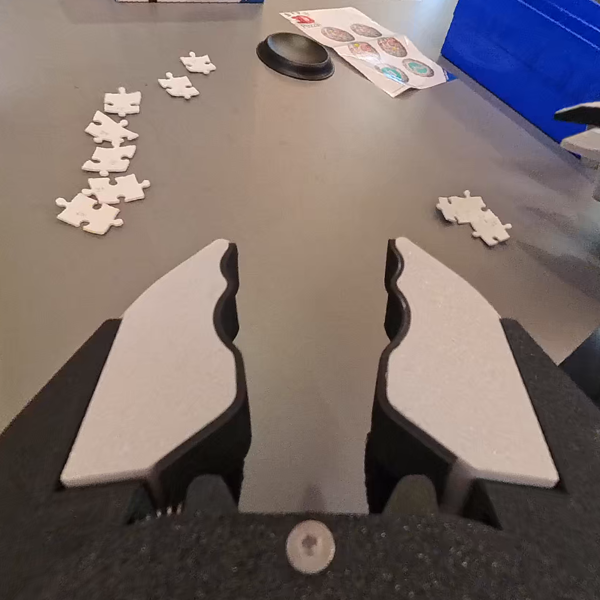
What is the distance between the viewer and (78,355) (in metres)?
0.08

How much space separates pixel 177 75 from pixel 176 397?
1.276ft

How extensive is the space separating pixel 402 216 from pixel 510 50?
12.95 inches

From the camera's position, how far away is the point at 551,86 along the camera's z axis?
44.5cm

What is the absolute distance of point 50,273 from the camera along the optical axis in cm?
23.2

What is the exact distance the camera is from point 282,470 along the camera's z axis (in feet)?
0.66

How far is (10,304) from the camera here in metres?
0.22

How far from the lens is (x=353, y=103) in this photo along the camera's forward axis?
1.353 feet

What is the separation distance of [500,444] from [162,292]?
0.262 feet

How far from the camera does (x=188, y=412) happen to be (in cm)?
7.3

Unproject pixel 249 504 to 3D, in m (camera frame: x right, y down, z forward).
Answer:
(-0.023, 0.093, 0.191)

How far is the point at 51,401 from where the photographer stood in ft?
0.25

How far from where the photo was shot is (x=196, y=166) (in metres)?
0.31

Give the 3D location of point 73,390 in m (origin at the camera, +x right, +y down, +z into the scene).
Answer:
(-0.042, 0.016, 0.077)

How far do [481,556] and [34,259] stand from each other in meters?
0.26

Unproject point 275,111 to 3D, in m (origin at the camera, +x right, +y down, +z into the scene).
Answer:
(-0.023, -0.183, 0.371)

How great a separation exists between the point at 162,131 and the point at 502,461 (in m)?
0.34

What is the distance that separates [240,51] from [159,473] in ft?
1.54
